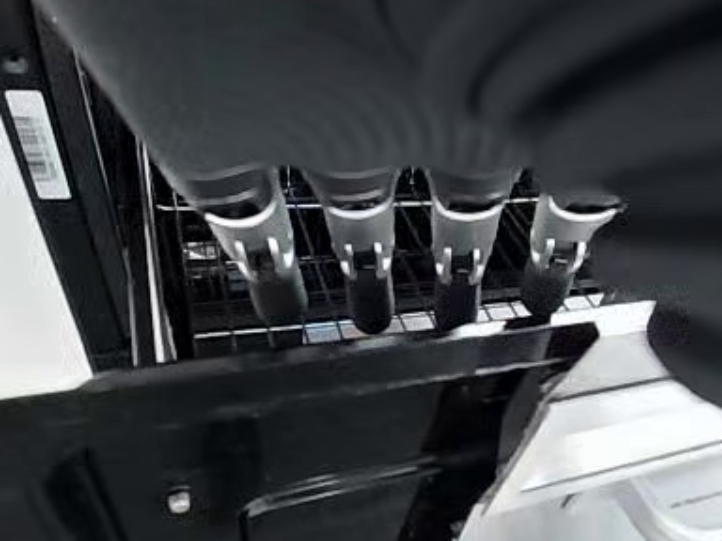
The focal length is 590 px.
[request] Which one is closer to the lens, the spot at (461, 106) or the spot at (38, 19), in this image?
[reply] spot at (461, 106)
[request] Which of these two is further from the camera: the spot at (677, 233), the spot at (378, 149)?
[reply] spot at (378, 149)
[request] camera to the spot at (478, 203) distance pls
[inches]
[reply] 5.4
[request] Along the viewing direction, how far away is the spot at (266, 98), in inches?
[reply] 3.1
